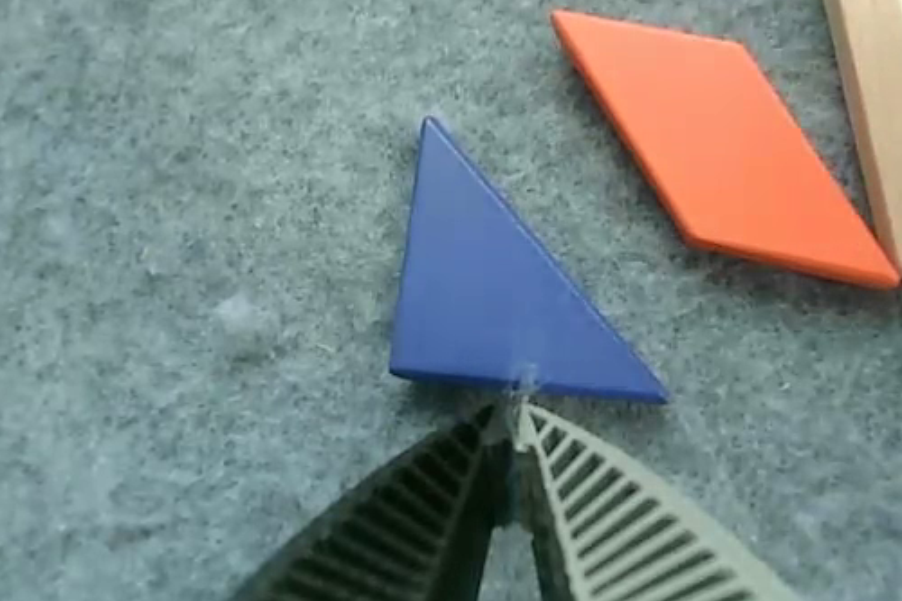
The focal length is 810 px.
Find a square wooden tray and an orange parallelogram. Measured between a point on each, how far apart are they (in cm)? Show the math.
Square wooden tray: at (874, 47), depth ≈ 13.8 cm
Orange parallelogram: at (722, 148), depth ≈ 13.4 cm
Difference across the image ≈ 3.2 cm
Depth difference = 13.8 - 13.4 = 0.4 cm
Straight-line distance = sqrt(difference across the image^2 + depth difference^2) = sqrt(3.2^2 + 0.4^2) = 3.2 cm
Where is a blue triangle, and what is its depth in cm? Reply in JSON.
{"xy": [487, 291], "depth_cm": 13.4}
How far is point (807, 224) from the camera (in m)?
0.13
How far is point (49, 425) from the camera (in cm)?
14.8
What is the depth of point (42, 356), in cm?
15.0
